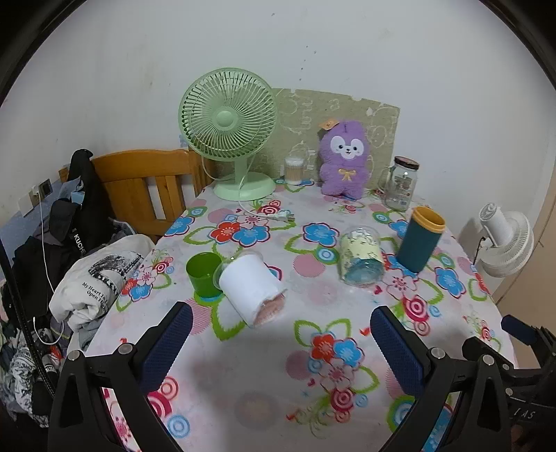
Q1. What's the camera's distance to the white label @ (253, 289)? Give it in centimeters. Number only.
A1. 23.7

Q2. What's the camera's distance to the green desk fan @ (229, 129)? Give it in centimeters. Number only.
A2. 38.6

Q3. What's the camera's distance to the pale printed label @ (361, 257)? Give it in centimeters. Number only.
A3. 28.4

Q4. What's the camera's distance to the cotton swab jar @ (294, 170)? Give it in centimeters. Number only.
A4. 59.6

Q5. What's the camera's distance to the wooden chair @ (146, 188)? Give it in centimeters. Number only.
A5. 70.7

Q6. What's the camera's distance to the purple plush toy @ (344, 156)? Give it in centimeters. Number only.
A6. 51.2

